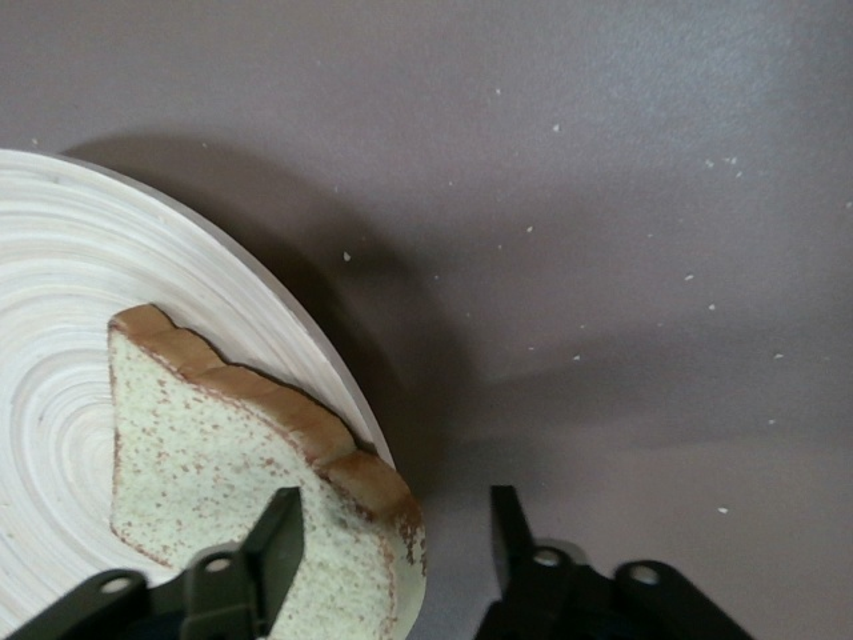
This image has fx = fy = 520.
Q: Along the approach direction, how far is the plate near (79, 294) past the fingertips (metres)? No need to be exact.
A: In the gripper's forward direction, the gap from the tips to the plate near (79, 294) measures 0.05 m.
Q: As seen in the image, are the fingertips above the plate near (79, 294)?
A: No.
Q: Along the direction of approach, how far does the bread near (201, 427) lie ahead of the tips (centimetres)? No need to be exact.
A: Counting only the direction the gripper points, the bread near (201, 427) is ahead of the jaw tips by 2 cm.
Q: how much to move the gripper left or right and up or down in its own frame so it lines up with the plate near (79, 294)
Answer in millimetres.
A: The sideways and vertical offset from the gripper's axis to the plate near (79, 294) is 130 mm left and 66 mm up.
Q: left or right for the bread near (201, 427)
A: Relative to the gripper, the bread near (201, 427) is on the left.
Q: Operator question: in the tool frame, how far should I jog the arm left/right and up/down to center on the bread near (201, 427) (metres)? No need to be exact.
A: In the gripper's frame, pointing the fingers straight at the bread near (201, 427) calls for a shift of 0.07 m left and 0.02 m up.
